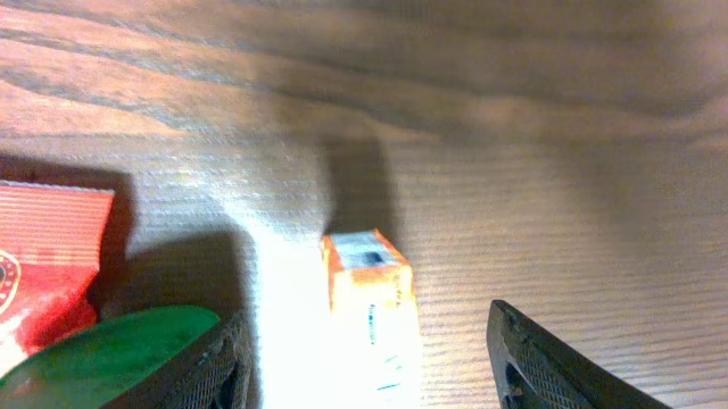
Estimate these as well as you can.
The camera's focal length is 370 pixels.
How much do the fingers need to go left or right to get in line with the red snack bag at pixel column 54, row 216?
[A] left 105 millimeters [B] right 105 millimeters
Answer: [A]
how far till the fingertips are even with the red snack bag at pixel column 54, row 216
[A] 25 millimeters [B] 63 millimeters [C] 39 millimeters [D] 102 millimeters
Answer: [C]
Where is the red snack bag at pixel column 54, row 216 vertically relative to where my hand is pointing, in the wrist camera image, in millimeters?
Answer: Up 15 millimeters
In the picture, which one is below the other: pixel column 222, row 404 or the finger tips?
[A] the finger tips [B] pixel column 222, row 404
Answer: [B]
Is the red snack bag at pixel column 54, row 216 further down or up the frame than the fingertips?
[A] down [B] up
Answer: [B]
